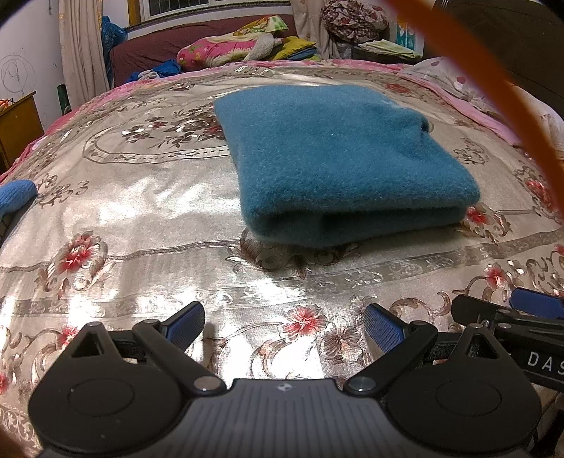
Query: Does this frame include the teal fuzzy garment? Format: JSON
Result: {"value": true}
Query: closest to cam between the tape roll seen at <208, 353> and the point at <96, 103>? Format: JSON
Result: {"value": null}
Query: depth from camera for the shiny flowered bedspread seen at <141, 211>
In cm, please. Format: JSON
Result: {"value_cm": 23.7}
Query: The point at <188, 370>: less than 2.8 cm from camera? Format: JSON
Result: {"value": false}
